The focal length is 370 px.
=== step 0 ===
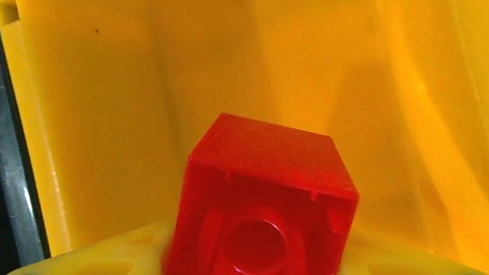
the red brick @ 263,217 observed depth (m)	0.070
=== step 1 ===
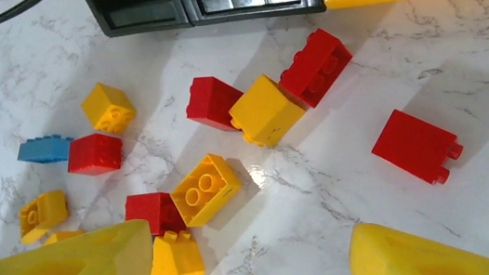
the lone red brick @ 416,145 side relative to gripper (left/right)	right
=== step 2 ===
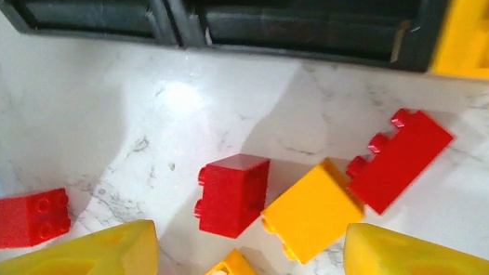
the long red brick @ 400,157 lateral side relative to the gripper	right
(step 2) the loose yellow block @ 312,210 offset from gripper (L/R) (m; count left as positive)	-0.029
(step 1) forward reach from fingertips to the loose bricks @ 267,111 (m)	0.159
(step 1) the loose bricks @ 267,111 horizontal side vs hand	right
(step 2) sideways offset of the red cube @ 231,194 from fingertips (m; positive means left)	+0.010
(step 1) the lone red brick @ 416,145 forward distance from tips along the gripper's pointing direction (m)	0.115
